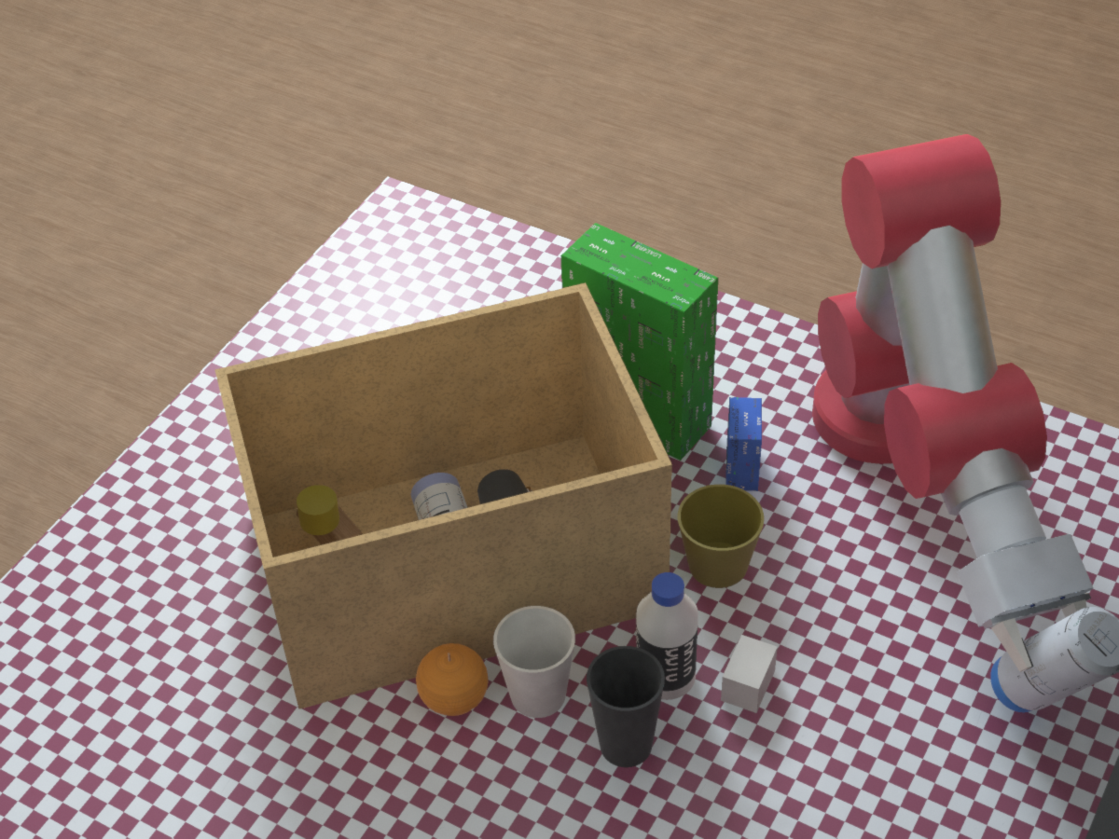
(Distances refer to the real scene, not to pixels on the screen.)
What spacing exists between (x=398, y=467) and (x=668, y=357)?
31.5 centimetres

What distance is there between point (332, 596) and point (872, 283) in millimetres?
615

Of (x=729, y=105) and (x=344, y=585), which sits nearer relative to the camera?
(x=344, y=585)

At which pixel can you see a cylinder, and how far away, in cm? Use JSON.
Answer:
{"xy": [318, 510], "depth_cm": 173.7}

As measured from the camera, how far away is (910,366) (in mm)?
1664

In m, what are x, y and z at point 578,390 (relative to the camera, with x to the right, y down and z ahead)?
(0.020, -0.031, 1.874)

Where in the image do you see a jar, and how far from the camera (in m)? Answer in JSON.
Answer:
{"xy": [1060, 661], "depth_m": 1.542}

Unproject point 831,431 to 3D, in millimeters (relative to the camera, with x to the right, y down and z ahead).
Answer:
(293, 13, 1890)

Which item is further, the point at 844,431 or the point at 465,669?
the point at 844,431

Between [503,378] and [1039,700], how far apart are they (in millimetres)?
622

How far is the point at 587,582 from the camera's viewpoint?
169.6cm

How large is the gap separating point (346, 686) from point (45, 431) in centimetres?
175.1

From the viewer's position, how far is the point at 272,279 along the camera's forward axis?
3529 mm

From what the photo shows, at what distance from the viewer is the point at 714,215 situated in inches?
142.49

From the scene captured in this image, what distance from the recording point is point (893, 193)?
1.624 m

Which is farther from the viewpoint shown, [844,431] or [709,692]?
[844,431]

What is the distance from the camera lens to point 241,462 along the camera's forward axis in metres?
1.626

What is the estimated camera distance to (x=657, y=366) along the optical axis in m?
1.823

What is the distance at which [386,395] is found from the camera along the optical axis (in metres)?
1.793
